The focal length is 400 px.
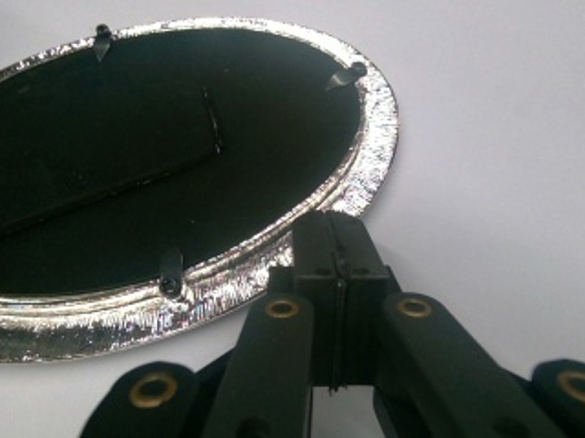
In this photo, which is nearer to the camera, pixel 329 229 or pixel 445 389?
pixel 445 389

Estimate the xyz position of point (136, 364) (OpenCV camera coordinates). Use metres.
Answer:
(-0.035, 0.032, 0.087)

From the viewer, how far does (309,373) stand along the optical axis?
5.4cm

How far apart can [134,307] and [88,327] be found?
11mm

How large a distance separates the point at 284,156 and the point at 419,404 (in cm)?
7.6

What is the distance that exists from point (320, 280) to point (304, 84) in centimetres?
8.5

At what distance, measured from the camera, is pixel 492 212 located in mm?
123

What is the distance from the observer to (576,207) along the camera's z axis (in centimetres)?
12.3

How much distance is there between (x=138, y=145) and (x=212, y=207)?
37 millimetres

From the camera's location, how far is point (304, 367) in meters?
0.053

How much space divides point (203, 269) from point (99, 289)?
0.080 ft

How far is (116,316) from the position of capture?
8.8cm

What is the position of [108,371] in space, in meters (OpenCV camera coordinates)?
(-0.040, 0.033, 0.086)

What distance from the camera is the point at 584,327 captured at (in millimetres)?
105

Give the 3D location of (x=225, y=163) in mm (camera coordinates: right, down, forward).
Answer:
(-19, -16, 115)

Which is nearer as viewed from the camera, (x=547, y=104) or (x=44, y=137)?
(x=44, y=137)

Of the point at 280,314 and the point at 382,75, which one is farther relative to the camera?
the point at 382,75

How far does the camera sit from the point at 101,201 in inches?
4.30

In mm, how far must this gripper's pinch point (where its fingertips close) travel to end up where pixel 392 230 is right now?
24

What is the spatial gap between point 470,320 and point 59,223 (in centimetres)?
11.3

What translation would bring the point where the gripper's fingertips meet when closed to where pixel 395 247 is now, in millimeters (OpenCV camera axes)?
(23, 2, 5)

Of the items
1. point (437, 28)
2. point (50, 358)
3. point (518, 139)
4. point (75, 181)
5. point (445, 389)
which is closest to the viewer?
point (445, 389)

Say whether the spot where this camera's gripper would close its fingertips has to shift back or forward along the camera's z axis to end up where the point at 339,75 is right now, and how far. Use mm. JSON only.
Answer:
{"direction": "forward", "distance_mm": 22}

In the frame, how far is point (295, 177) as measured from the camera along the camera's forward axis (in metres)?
0.107

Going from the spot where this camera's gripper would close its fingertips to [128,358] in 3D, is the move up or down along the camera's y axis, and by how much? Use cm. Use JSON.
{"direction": "down", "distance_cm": 2.4}

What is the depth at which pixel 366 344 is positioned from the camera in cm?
7.4

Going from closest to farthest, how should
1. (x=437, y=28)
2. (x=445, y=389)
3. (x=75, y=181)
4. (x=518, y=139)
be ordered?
(x=445, y=389)
(x=75, y=181)
(x=518, y=139)
(x=437, y=28)
